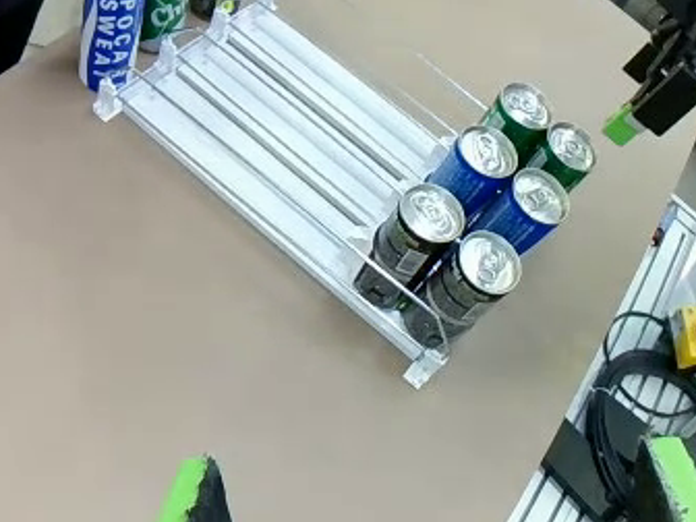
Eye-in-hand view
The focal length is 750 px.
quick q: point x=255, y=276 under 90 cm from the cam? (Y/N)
Y
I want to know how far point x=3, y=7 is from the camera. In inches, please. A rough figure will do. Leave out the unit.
33
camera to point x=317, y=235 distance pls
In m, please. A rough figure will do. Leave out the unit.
0.65
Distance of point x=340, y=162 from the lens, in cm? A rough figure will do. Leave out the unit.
70
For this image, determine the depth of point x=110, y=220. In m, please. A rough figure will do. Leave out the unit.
0.60
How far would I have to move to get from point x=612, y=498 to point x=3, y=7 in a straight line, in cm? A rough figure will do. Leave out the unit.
93
